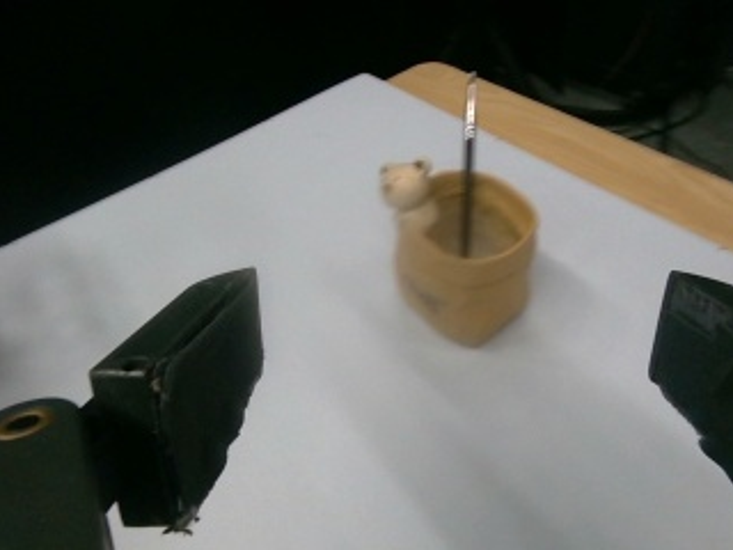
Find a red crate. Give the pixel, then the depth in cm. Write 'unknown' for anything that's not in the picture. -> unknown
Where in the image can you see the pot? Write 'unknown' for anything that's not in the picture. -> (468, 269)
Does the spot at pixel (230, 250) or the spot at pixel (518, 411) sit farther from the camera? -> The spot at pixel (230, 250)
